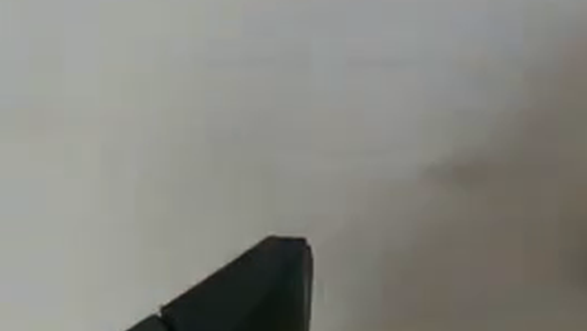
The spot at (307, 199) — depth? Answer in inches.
The camera is 4.7 in from the spot at (307, 199).
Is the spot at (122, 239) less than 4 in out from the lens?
nope
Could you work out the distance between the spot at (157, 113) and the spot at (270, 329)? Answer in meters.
Somewhere around 0.053 m.
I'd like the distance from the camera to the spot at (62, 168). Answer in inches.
5.2 in from the camera.
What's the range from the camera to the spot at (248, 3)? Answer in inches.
I'd estimate 4.6 in.
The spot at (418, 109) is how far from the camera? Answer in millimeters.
Close to 110 mm.
